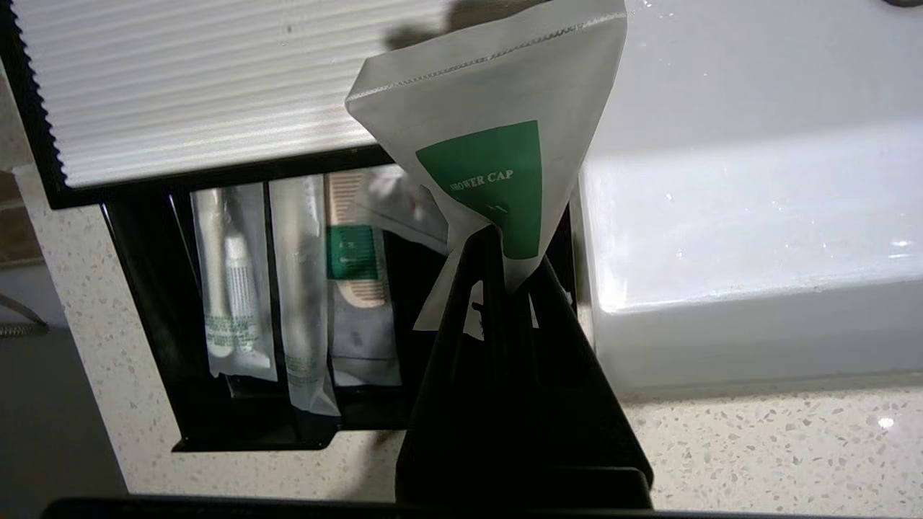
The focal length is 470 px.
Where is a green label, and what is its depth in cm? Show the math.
Location: (350, 264)
Edge pixels: (351, 225), (352, 279)
Span in pixels = √((352 - 351)² + (279 - 225)²) = 54 px
Real span ≈ 2.7 cm
Depth = focal length × real span / span in pixels = 470 × 2.7 / 54 = 23.5 cm
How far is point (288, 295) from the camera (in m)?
0.231
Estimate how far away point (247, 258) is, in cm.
23.7
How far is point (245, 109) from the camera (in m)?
0.174
